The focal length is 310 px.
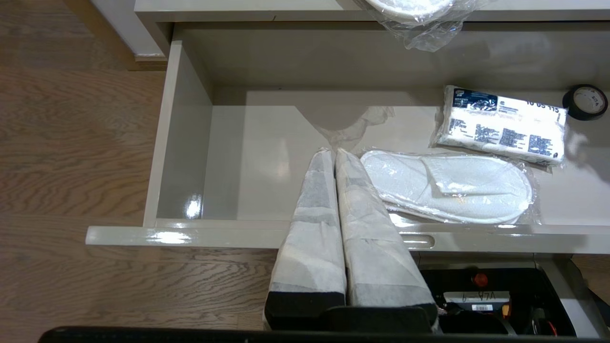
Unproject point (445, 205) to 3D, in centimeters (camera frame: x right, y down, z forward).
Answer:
(21.4, 4.2, 47.0)

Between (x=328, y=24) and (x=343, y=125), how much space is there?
7.51 inches

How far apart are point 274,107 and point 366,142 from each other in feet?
0.586

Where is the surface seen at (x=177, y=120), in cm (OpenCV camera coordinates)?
(-17.0, -7.6, 41.1)

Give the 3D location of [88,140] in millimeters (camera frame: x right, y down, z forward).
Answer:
(-699, -123, 996)

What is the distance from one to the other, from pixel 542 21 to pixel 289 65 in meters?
0.347

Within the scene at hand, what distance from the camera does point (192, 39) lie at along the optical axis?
43.7 cm

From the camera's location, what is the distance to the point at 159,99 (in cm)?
102.5

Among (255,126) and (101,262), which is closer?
(255,126)

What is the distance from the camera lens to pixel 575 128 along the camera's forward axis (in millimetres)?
541

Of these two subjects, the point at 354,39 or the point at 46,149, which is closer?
the point at 354,39

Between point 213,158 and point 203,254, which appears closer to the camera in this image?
point 213,158

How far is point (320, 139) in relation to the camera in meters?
0.552

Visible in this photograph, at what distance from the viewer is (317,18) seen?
0.386 metres

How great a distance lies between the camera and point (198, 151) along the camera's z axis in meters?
0.496

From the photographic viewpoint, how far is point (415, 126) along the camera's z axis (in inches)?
21.81

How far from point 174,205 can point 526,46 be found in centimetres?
53.9

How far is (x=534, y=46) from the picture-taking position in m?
0.439

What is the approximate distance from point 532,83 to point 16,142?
1.421 meters

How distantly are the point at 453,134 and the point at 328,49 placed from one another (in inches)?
9.75

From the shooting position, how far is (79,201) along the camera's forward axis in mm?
946
